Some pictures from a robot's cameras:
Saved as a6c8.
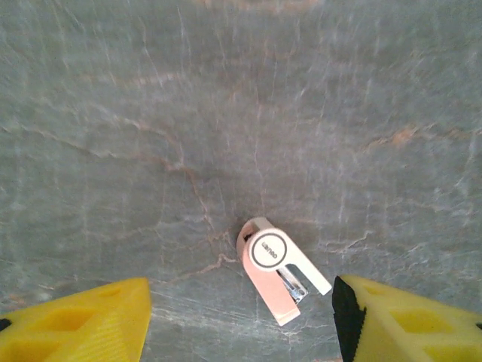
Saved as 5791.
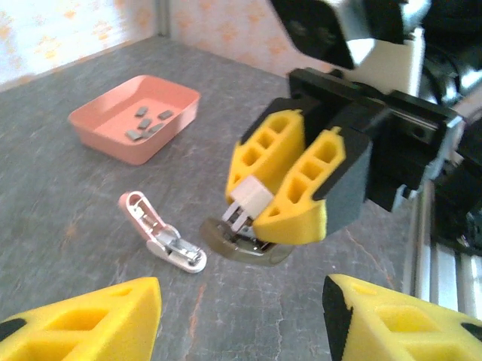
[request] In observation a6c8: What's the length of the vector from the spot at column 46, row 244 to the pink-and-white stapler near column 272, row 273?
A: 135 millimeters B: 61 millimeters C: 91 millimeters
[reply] A
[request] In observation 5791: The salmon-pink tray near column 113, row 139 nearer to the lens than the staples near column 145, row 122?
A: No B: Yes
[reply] B
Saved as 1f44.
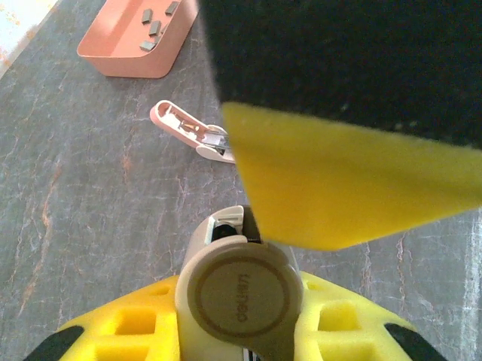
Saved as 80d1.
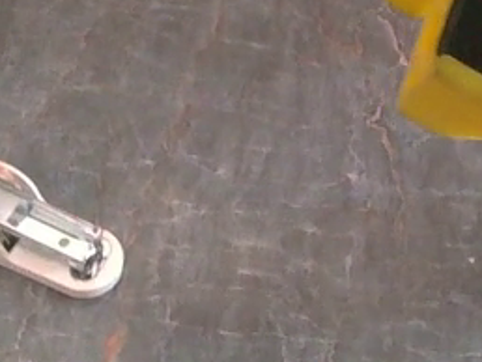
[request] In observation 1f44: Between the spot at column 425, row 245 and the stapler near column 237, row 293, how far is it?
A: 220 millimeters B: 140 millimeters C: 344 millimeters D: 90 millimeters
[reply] A
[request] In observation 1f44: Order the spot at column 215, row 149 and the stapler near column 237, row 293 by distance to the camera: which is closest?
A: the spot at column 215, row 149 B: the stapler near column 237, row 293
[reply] B
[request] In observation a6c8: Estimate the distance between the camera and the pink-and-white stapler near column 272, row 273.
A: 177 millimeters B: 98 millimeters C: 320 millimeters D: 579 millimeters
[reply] A
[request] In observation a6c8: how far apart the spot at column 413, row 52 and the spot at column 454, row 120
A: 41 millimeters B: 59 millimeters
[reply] B
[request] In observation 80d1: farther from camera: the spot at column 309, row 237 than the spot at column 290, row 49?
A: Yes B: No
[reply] B
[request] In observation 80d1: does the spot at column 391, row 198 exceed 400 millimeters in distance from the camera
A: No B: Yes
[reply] A
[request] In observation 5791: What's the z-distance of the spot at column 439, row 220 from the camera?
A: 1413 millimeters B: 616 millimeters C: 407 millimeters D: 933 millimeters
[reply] C
